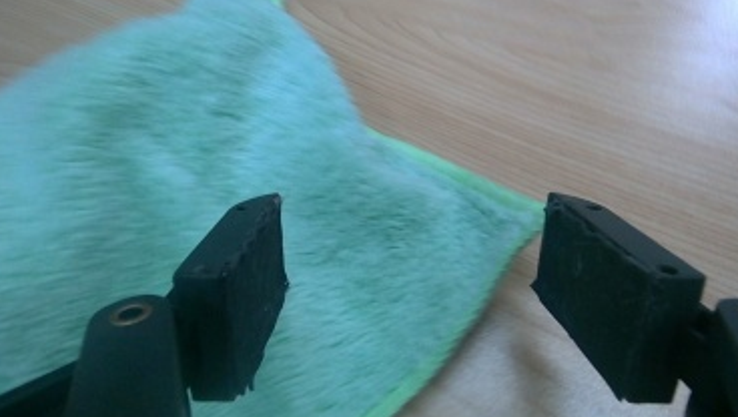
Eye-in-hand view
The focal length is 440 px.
Tell me the distance between the surface at (39, 323) and the surface at (428, 267). A rough figure will do.
=> approximately 4 inches
Compare the depth of the surface at (506, 207) and the surface at (217, 361). Which is farther?
=> the surface at (506, 207)
Depth of the surface at (626, 143) from the viewer? A rough figure will do.
=> approximately 6 inches
How much distance lies between the surface at (626, 143) and the surface at (666, 353), point to point? A rough figure will do.
=> approximately 4 inches
